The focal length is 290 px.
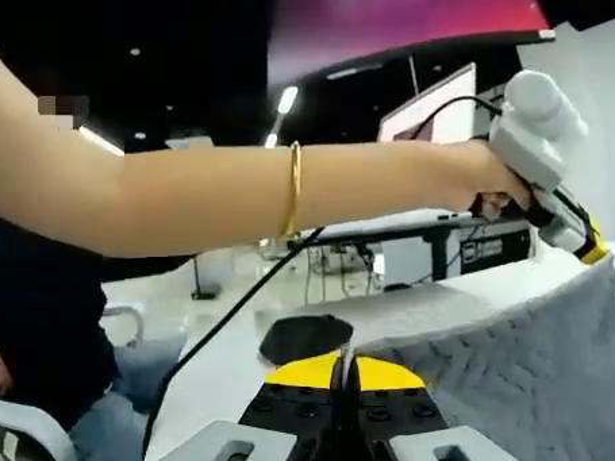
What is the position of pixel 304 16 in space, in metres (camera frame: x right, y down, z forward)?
(-0.019, -0.502, 0.540)

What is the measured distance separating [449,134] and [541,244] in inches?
14.80

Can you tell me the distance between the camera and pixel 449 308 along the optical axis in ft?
1.136

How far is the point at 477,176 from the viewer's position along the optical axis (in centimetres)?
18.7

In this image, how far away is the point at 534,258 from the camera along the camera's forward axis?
0.525 metres

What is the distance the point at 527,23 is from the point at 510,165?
383mm

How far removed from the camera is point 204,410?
175 millimetres

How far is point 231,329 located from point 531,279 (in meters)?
0.510

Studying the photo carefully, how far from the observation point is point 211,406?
0.594 ft

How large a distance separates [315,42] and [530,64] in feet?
9.247

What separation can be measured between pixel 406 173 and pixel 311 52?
0.502 meters

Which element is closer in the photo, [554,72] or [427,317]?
[427,317]

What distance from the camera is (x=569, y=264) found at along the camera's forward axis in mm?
434

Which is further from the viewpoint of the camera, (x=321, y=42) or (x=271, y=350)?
(x=321, y=42)

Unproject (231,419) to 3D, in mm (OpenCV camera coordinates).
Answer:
(-57, 133, 166)

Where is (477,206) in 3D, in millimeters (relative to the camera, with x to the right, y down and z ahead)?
(149, -21, 220)

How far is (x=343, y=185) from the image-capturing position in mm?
189

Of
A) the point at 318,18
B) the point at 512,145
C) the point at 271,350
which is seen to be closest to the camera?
the point at 512,145

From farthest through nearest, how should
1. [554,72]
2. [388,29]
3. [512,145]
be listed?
1. [554,72]
2. [388,29]
3. [512,145]

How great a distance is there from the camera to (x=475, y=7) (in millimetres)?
326

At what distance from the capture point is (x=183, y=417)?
0.163 meters

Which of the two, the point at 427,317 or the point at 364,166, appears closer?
the point at 364,166

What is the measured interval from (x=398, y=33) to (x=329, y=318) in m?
0.497
